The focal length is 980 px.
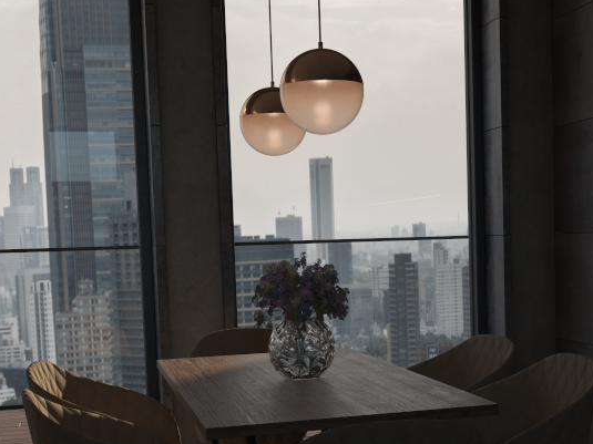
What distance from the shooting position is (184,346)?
5.06m

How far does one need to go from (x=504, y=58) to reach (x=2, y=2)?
2.65m

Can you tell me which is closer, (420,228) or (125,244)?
(125,244)

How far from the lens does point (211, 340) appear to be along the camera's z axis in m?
4.24

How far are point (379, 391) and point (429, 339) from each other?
114 inches

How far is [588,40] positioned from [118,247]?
2.71 m

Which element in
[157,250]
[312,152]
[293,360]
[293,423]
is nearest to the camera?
[293,423]

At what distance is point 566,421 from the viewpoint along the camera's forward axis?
266cm

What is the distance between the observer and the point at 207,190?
5.11m

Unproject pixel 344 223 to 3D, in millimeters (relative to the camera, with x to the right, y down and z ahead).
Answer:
(271, 8, 5540)

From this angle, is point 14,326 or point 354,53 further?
point 354,53

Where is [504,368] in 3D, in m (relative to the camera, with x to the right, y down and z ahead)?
(0.73, 0.51, 3.36)

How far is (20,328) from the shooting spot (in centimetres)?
515

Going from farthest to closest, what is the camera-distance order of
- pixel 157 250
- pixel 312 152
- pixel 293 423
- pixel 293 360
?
1. pixel 312 152
2. pixel 157 250
3. pixel 293 360
4. pixel 293 423

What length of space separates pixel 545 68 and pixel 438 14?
2.25 feet

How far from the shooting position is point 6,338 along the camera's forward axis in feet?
16.9

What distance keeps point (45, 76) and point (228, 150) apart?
993 millimetres

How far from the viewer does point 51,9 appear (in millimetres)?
5232

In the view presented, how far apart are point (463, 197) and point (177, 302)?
180 cm

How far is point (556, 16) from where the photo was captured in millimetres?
5490

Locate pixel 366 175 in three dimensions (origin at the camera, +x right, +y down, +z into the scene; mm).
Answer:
(397, -260, 5574)

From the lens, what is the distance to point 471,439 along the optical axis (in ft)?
6.72
